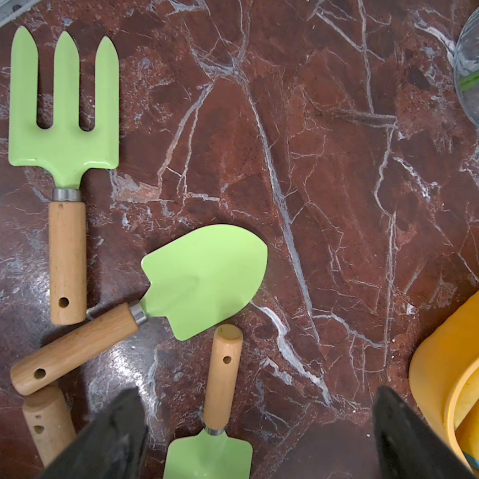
From the hand's current position, the wooden handle is to the left.
The approach depth from the fingertips to the wooden handle is about 4in.
